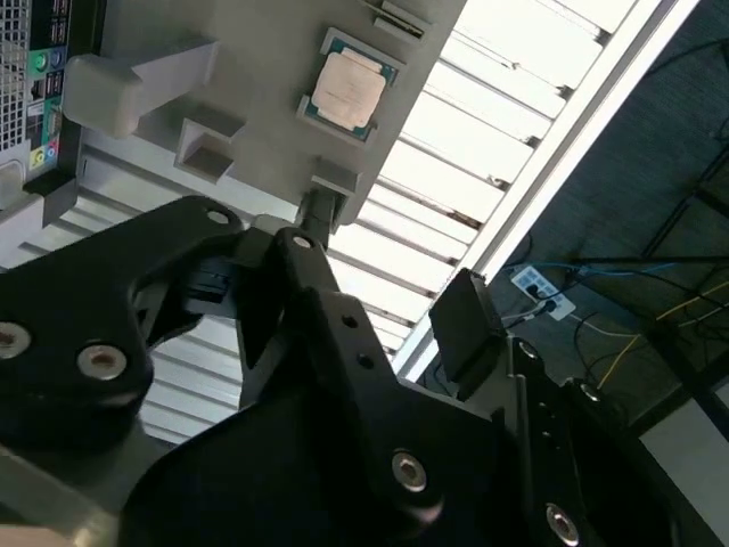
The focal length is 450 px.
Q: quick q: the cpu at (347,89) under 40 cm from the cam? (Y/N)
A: Y
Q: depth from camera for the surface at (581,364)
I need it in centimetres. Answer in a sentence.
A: The z-distance from the camera to the surface at (581,364) is 155.0 cm.
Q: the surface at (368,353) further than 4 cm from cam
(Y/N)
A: Y
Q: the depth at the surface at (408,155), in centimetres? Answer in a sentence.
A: Along the camera's viewing axis, the surface at (408,155) is 35.3 cm out.
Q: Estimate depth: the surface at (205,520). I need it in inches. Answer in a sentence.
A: Seen from the camera, the surface at (205,520) lies at a depth of 2.0 in.
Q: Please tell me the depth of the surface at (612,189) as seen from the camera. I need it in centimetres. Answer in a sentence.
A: In this image, the depth of the surface at (612,189) is roughly 121.7 cm.
